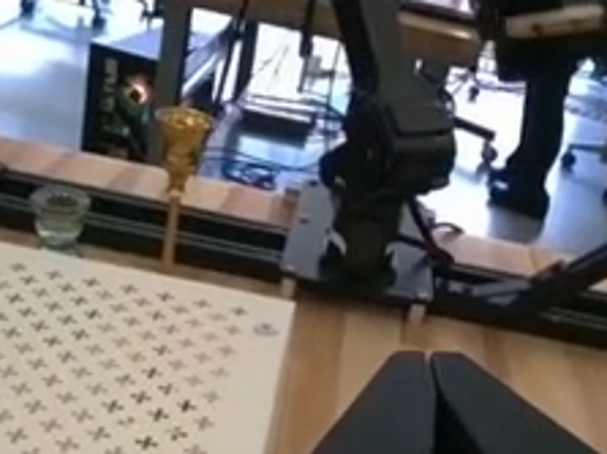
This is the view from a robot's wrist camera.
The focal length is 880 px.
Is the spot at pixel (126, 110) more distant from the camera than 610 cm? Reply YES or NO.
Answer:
NO
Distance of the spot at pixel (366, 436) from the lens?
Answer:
Approx. 8.0 cm
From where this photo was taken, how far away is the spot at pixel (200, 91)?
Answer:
Approx. 274.9 cm
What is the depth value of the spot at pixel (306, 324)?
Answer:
Approx. 69.6 cm
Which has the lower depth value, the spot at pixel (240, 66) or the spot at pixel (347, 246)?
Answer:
The spot at pixel (347, 246)
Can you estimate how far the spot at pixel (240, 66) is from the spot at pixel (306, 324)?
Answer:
Approx. 242.0 cm
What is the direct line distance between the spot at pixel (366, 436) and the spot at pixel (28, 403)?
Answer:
Approx. 25.3 cm
